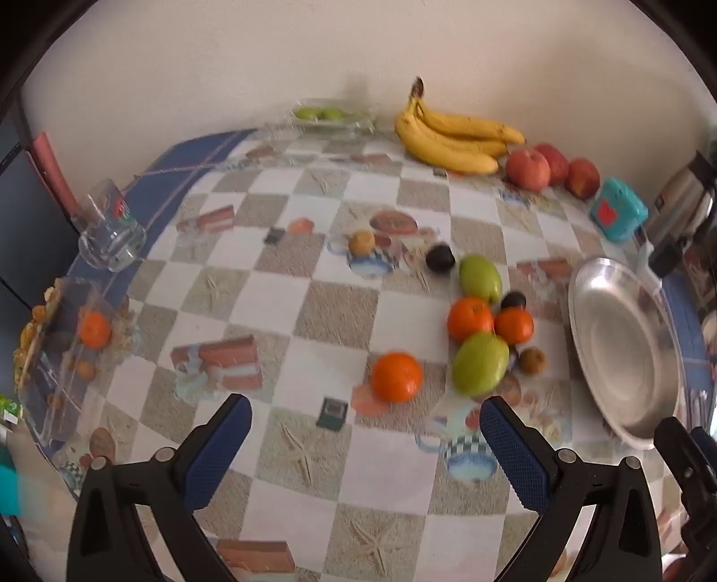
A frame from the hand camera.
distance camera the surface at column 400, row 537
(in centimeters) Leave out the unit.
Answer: 15.3
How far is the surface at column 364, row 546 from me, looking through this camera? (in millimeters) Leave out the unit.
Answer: 149
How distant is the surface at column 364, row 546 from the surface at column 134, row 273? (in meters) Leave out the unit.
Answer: 0.404
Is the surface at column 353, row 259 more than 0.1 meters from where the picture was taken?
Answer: yes
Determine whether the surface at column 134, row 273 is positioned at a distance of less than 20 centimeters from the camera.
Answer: no
